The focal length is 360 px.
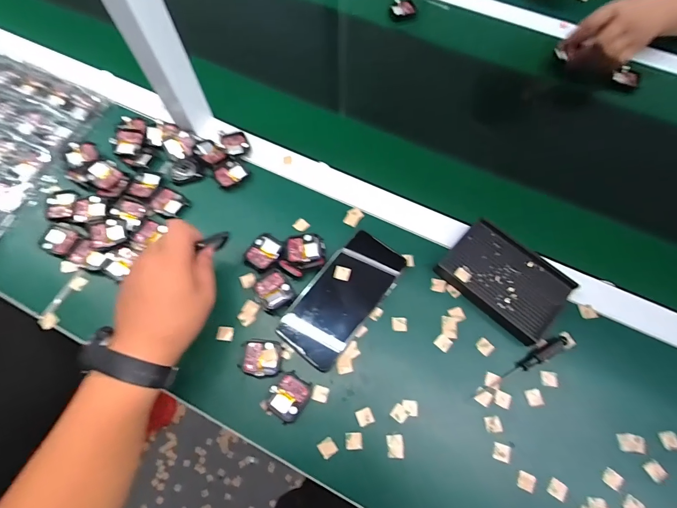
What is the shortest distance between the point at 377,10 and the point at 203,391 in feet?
2.536

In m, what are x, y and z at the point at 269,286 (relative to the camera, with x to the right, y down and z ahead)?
(-0.080, 0.038, 0.417)

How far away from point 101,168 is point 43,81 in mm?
197

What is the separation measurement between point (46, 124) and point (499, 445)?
0.713 meters

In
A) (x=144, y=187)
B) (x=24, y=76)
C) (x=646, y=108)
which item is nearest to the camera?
(x=144, y=187)

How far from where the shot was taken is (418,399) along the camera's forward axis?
1.269ft

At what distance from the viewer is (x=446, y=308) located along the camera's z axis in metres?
0.424

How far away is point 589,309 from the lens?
16.38 inches

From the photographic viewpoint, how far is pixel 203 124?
50.7 cm

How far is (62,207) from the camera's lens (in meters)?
0.464

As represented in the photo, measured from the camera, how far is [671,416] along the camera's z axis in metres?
0.389

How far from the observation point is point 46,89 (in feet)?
1.745

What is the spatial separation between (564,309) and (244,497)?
95.3 cm

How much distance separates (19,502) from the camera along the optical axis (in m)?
0.271

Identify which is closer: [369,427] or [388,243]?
[369,427]

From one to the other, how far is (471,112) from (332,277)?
64.1cm

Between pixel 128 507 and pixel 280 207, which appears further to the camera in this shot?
pixel 128 507

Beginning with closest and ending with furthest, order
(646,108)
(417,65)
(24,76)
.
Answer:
(24,76) < (646,108) < (417,65)

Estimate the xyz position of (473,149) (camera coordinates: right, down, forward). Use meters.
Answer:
(0.331, -0.256, 0.878)

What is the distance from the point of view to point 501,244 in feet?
1.424

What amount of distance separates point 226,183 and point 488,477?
0.454 meters

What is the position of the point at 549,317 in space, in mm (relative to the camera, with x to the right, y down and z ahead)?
(242, 73, 409)

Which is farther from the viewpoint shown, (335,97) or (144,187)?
(335,97)
